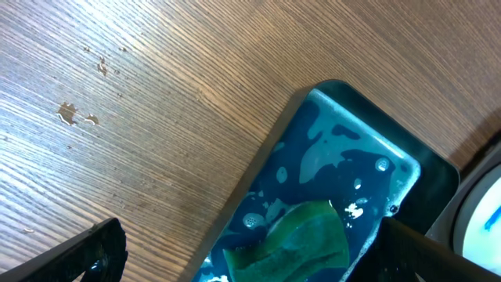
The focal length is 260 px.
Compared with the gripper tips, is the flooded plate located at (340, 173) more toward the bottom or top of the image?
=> top
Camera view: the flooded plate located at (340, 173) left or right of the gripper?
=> right
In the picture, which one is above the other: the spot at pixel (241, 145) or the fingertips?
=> the spot at pixel (241, 145)
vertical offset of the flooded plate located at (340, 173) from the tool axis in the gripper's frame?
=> down: 66 millimeters
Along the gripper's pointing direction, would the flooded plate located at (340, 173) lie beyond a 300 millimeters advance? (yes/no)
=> no
